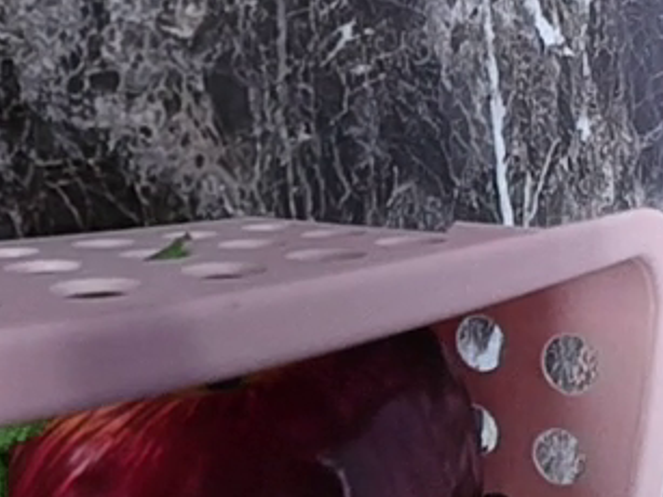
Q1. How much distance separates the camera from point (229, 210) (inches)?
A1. 5.6 inches

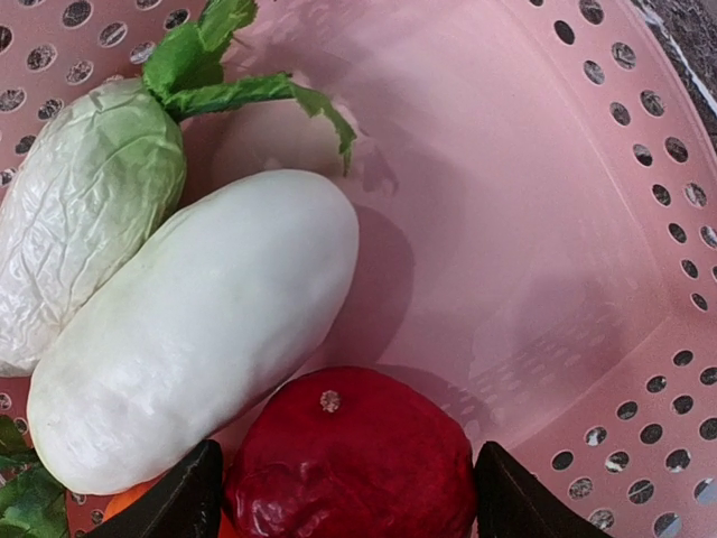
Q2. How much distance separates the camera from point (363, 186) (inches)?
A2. 4.7 inches

